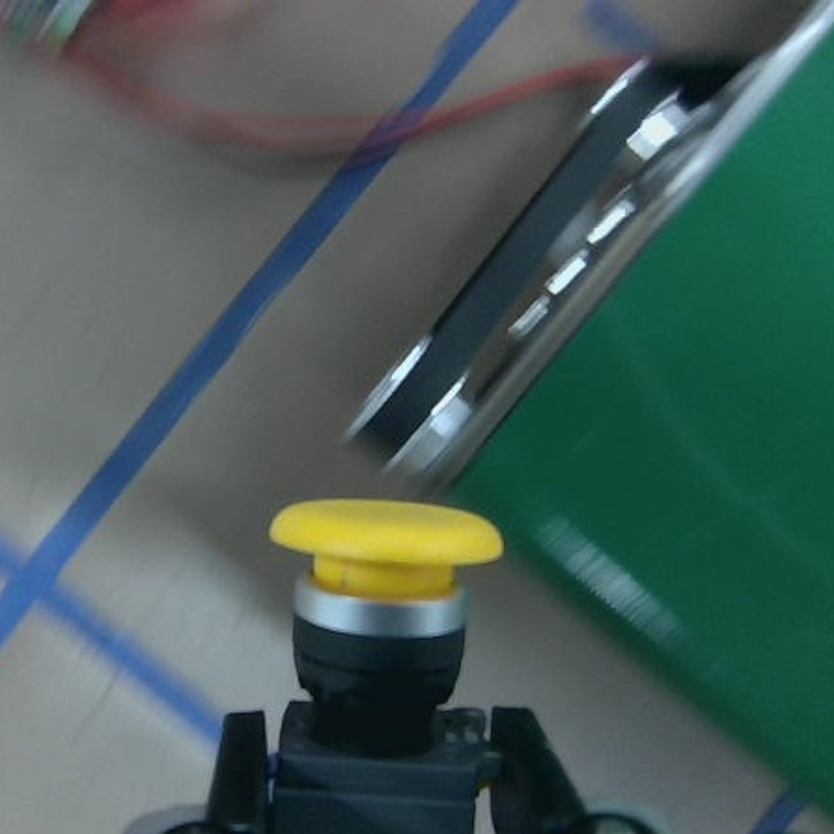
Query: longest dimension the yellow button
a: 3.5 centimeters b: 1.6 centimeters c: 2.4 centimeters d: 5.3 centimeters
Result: a
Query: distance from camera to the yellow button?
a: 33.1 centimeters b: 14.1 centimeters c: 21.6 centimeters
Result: b
